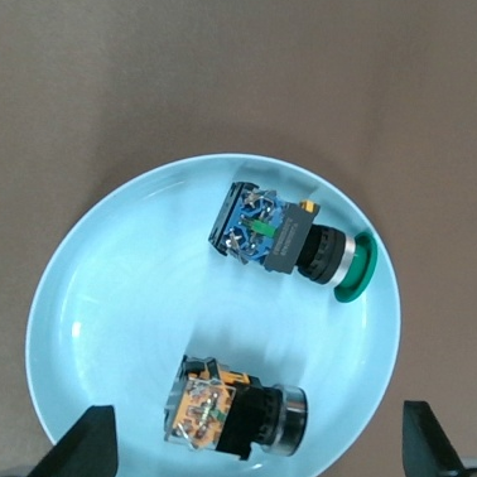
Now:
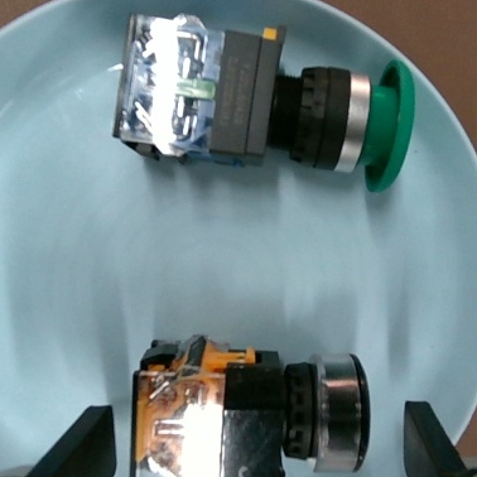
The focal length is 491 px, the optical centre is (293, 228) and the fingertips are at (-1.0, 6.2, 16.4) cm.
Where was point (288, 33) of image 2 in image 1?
[319, 209]
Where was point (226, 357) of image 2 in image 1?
[232, 376]
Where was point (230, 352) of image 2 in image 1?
[232, 373]
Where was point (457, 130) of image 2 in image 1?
[392, 282]
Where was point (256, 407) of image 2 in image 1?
[247, 410]
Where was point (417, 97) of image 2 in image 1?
[378, 259]
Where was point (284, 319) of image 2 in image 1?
[263, 358]
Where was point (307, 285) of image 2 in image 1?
[282, 342]
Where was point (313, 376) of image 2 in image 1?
[279, 398]
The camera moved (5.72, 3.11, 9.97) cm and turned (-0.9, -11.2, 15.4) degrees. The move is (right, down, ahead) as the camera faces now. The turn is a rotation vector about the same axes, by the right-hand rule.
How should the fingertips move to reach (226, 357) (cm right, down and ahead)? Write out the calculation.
Match in image 1: (232, 376)
Lens distortion: small
Without the rotation = (232, 376) rotated by (0.9, 11.2, -15.4) degrees = (368, 366)
Parallax in x = 368 - 226 = 142 px
Pixels from centre = 368 - 293 = 75 px
Depth = (focal length * move right - pixels from centre * move ahead) / parallax = (491 * 5.72 - 75 * 9.97) / 142 = (2808.52 - 747.75) / 142 = 2060.77 / 142 = 14.5 cm
Right of the camera = (x - centre x) * depth / focal length = (226 - 293) * 14.5 / 491 = -2.0 cm
Down from the camera = (y - centre y) * depth / focal length = (357 - 228) * 14.5 / 491 = 3.8 cm
From the fingertips = (right, down, depth) - fingertips = (-2.0, 3.8, 14.5) - (-1.0, 6.2, 16.4) = (-1.0, -2.4, -1.9) cm
Would the fingertips close on that exact spot? no
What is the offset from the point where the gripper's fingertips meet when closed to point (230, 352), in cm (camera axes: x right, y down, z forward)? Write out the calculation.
Match in image 1: (232, 373)
Lens distortion: small
Without the rotation = (232, 373) rotated by (0.9, 11.2, -15.4) degrees = (367, 363)
Parallax in x = 367 - 230 = 137 px
Pixels from centre = 367 - 293 = 74 px
Depth = (focal length * move right - pixels from centre * move ahead) / parallax = (491 * 5.72 - 74 * 9.97) / 137 = (2808.52 - 737.78) / 137 = 2070.74 / 137 = 15.1 cm
Right of the camera = (x - centre x) * depth / focal length = (230 - 293) * 15.1 / 491 = -1.9 cm
Down from the camera = (y - centre y) * depth / focal length = (352 - 228) * 15.1 / 491 = 3.8 cm
From the fingertips = (right, down, depth) - fingertips = (-1.9, 3.8, 15.1) - (-1.0, 6.2, 16.4) = (-0.9, -2.4, -1.3) cm
Would the fingertips close on that exact spot? no
